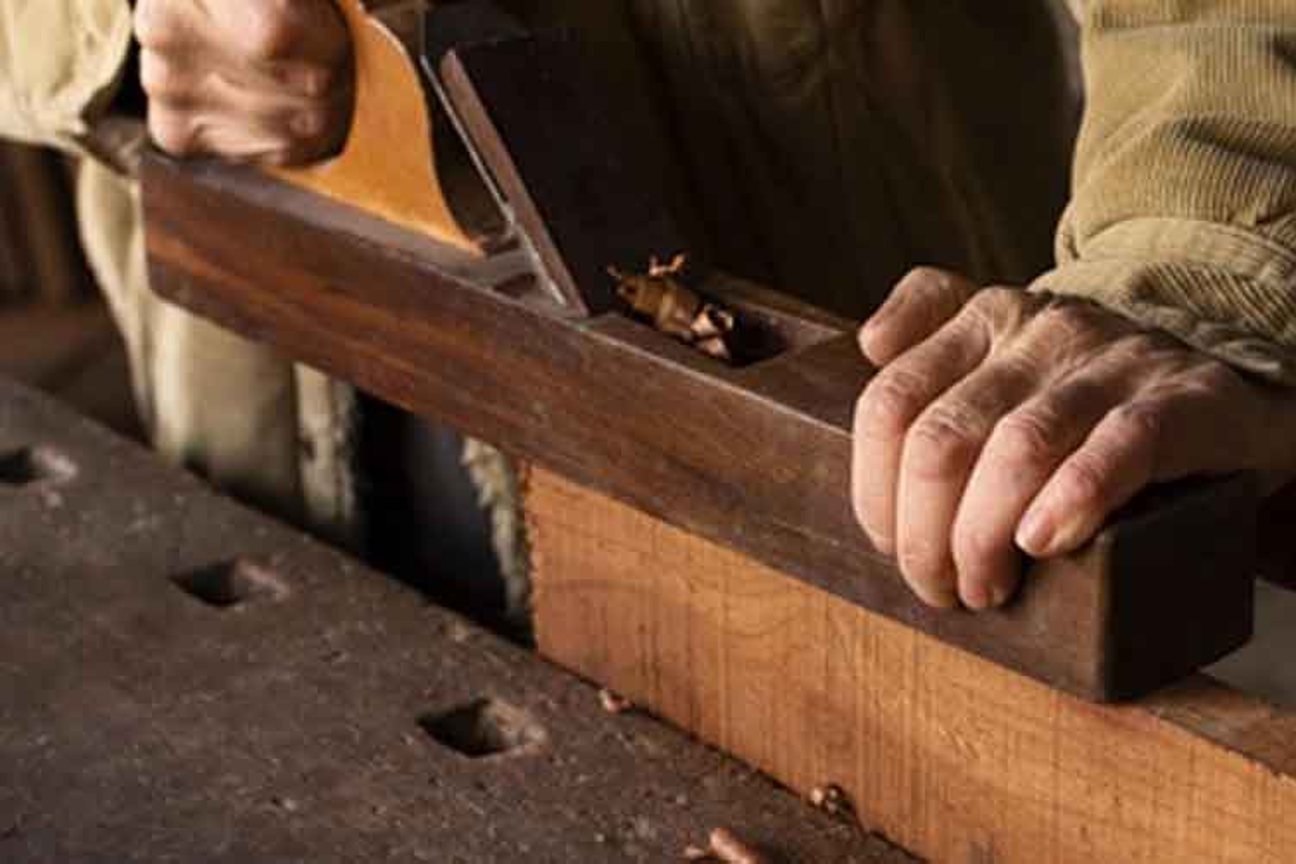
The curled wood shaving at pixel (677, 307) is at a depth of 1.5 meters.
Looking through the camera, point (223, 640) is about 1.7 meters away.
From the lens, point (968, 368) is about 1.5 meters away.
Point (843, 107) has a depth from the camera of 1.8 meters.
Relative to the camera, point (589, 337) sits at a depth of 1.5 meters.
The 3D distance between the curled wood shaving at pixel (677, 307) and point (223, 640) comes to 0.3 meters.
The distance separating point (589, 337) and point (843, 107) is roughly 0.3 meters.
